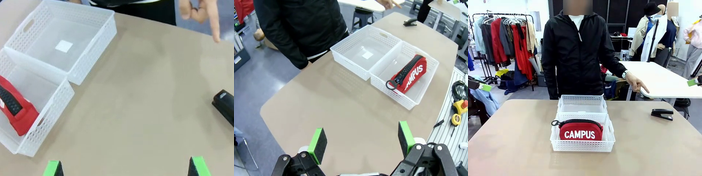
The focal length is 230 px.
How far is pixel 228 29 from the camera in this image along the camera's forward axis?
169.7cm

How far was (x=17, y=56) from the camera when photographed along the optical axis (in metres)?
0.64

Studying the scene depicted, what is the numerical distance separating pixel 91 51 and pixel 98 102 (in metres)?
0.13

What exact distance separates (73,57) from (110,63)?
0.12 meters

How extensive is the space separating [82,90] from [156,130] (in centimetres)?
21.5

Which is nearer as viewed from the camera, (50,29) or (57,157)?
(57,157)

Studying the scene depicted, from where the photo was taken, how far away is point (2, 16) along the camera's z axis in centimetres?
90.4

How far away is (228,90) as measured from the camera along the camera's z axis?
0.49 m

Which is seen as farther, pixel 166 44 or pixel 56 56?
pixel 56 56

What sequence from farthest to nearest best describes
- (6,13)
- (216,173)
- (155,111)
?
(6,13)
(155,111)
(216,173)

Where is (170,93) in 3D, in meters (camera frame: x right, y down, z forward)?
(0.120, 0.011, 0.522)

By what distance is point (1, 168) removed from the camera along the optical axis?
53.9 cm

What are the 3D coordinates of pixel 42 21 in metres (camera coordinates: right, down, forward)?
(-0.251, -0.222, 0.744)

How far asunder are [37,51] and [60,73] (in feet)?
0.72

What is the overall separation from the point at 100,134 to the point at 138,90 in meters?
0.13

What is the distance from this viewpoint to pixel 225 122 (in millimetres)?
453

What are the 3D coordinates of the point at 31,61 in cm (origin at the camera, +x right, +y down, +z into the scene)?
(-22.8, -7.2, 59.7)

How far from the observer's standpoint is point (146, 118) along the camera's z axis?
1.666ft

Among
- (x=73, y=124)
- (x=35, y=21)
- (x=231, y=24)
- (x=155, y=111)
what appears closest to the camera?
(x=155, y=111)

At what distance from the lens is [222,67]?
1.700 feet

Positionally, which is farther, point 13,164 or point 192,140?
point 13,164

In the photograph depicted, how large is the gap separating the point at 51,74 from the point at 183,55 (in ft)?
1.09

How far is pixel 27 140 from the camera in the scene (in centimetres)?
48.2
